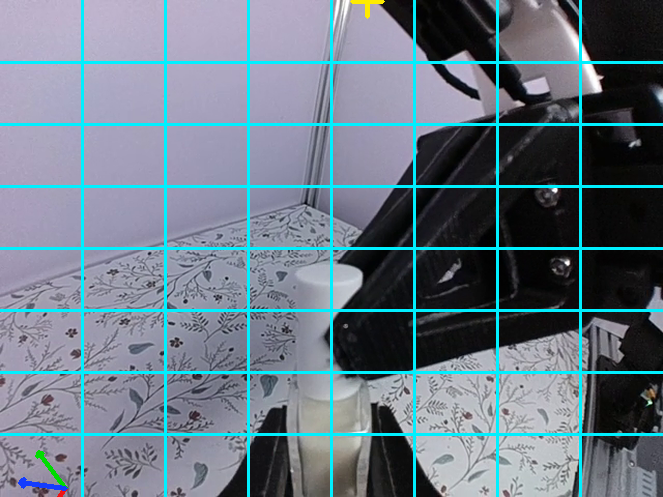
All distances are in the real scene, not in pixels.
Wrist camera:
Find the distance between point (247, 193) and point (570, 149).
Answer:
71.8cm.
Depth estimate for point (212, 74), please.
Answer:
56.1cm.
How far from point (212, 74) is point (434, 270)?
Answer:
62.1cm.
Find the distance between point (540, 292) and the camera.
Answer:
8.9cm.
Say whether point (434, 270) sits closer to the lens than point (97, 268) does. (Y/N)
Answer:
Y.
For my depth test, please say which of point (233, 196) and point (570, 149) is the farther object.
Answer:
Point (233, 196).
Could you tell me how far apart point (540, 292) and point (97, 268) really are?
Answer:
57.8cm.
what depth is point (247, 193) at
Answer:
74.6cm.
